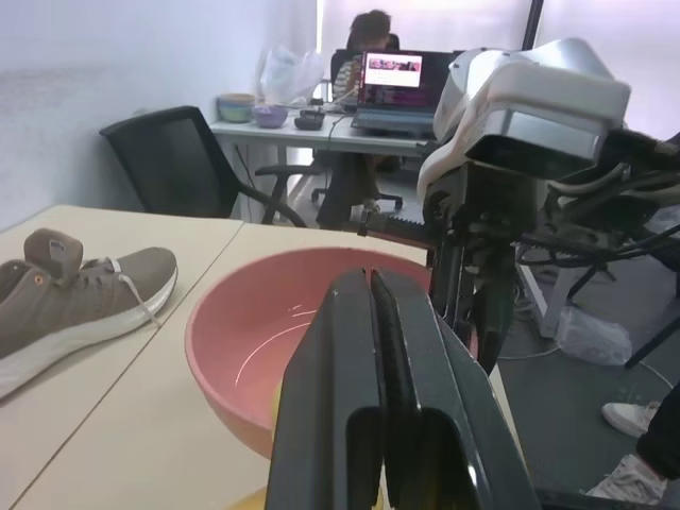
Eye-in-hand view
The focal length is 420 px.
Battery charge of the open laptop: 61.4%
**quick q: the grey-brown shoe at (75, 302) farther from cam than the point at (114, 158)? (Y/N)**
N

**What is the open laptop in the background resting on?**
The laptop is on a desk.

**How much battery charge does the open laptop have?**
61.4%

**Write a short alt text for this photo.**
A robot gripper reaches over a pink bowl on a pale table, with a second robot arm and an office desk behind it.

**camera to the pink bowl at (238, 351) distance pls
Roughly is fine.**
25cm

**What's the depth of the point at (628, 221) in this frame? Roughly is fine.**
25cm

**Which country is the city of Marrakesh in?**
Morocco

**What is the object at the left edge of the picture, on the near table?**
It is a grey-brown shoe with a white sole.

